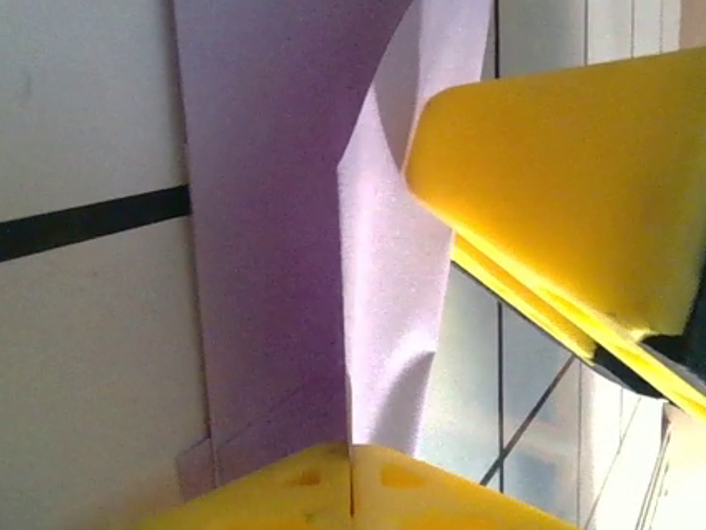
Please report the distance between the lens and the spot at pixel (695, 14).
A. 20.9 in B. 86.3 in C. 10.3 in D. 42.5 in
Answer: A.
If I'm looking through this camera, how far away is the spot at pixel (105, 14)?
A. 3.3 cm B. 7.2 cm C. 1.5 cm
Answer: B.
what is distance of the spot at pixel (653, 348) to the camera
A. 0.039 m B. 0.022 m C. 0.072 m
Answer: C.
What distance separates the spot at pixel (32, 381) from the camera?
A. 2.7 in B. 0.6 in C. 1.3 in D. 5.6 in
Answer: A.
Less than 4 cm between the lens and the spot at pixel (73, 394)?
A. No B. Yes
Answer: A.
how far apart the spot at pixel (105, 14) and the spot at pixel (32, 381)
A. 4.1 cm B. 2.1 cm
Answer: A.
